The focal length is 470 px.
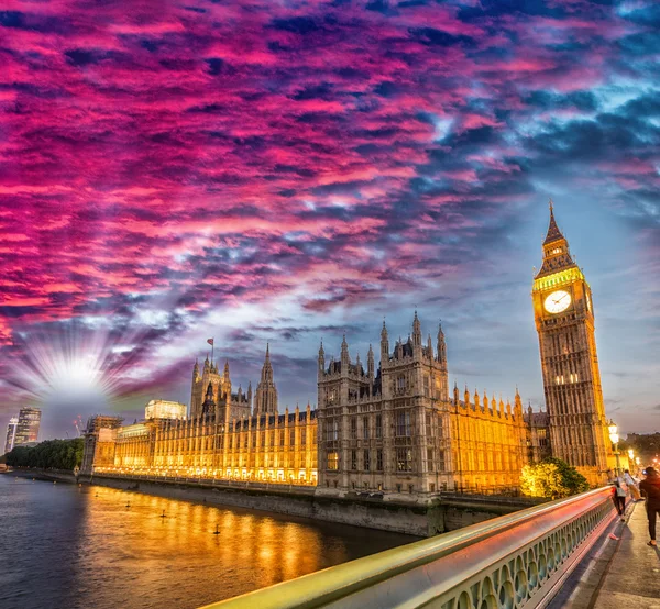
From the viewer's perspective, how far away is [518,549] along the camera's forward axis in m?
6.49

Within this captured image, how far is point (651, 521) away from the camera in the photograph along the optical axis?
12.1 metres

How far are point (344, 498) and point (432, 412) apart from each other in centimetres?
1894

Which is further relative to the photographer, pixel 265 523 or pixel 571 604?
pixel 265 523

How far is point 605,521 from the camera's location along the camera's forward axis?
16797mm

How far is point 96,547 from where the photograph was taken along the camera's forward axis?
56.0m

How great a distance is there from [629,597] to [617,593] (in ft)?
0.94

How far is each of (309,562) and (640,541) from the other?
42665 mm

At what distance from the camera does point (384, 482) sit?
6900 cm

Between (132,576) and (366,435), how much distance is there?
39.8 metres

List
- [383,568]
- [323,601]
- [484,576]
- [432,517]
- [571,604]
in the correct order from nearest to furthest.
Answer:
[323,601] → [383,568] → [484,576] → [571,604] → [432,517]

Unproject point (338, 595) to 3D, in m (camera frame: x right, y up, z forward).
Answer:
(0.05, -1.90, 3.05)

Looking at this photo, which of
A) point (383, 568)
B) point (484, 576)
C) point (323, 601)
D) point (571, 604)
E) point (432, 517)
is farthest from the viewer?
point (432, 517)

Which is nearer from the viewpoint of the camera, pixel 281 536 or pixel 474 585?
pixel 474 585

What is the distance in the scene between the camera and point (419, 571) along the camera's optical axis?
3908 mm

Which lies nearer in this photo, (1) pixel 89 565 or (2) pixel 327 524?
(1) pixel 89 565

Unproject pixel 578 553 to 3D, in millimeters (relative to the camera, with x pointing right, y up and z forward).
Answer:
(5659, -5684, 10625)

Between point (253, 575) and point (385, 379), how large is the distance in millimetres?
36215

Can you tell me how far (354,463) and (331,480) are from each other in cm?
566

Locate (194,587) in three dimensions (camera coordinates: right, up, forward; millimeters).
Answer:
(-11723, -24443, 40188)

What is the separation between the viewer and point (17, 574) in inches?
1774

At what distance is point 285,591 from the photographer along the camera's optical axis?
2.76m

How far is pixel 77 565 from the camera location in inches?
1893
